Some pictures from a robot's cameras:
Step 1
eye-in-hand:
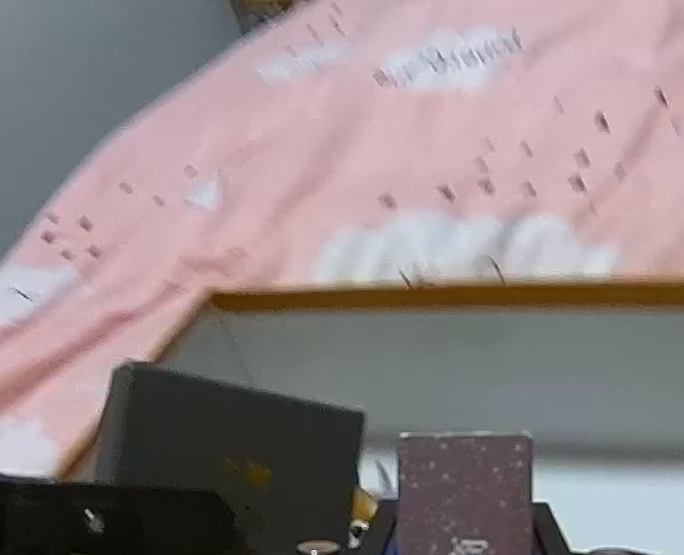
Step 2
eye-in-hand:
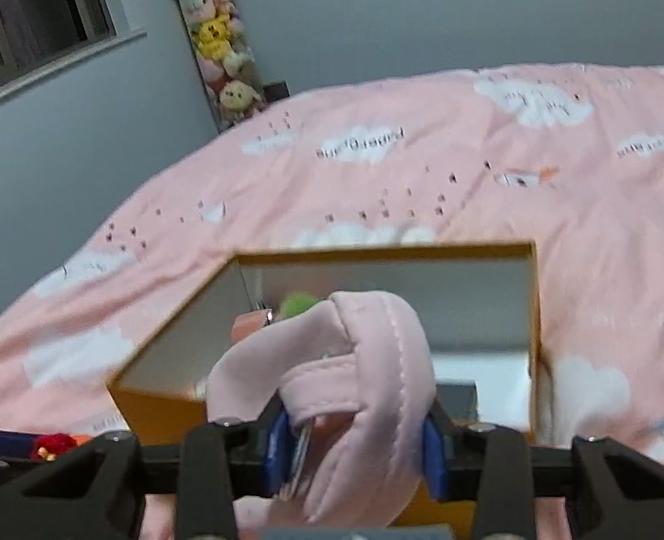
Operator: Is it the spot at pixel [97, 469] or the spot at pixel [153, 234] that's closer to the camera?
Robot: The spot at pixel [97, 469].
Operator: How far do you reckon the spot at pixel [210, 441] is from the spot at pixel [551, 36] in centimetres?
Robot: 220.0 centimeters.
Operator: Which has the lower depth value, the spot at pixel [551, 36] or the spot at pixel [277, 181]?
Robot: The spot at pixel [277, 181].
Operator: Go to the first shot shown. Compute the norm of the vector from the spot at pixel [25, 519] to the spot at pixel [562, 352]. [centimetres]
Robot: 27.2 centimeters.
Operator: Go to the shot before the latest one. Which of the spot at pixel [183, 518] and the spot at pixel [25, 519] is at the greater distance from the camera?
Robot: The spot at pixel [183, 518].
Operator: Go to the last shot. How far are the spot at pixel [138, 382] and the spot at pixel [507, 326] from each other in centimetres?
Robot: 32.3 centimeters.
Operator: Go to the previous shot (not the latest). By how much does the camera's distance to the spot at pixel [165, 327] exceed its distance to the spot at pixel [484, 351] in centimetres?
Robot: 17.2 centimeters.
